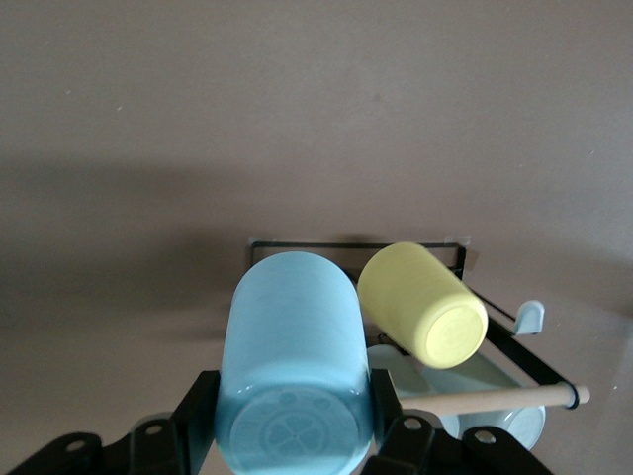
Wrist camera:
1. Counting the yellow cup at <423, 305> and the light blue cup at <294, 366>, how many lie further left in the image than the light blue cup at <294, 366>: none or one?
None.
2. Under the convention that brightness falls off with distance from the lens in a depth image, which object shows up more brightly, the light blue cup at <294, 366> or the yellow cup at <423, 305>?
The light blue cup.
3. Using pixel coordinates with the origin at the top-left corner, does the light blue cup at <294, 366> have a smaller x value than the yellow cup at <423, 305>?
Yes.
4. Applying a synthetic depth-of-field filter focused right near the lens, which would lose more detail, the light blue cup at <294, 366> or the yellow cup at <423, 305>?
The yellow cup.
